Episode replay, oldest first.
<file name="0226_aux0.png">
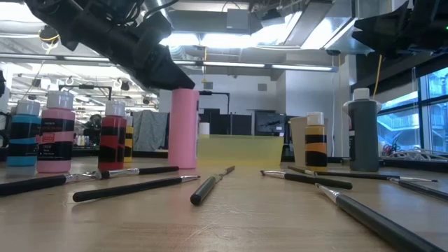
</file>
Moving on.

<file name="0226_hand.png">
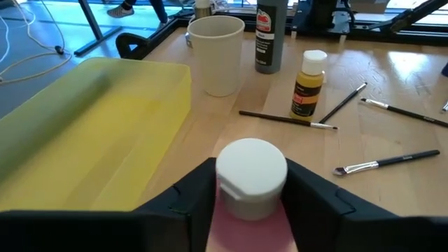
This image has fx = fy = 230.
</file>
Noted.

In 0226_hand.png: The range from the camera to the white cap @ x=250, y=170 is nine centimetres.
